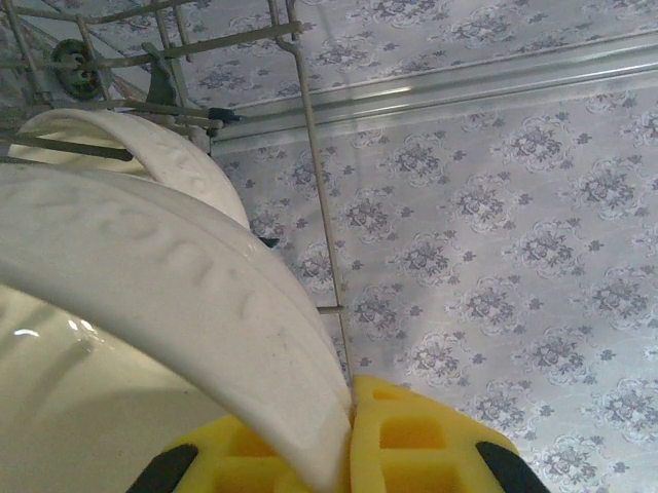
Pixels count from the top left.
The point at column 458, row 218 sits deeper in the scene than the point at column 19, row 402, by 35.1 cm.
In camera coordinates, the point at column 356, row 356 has a depth of 48.2 cm.
Between the point at column 100, row 455 and the point at column 369, row 346, the nearer to the camera turns out to be the point at column 100, row 455.
The point at column 572, row 47 appears at a camera distance of 40.1 cm.
From where the picture was taken, the point at column 415, row 126 is about 47.0 cm away.
The estimated distance from the point at column 19, row 402 to the point at column 415, row 126 is 44.6 cm.
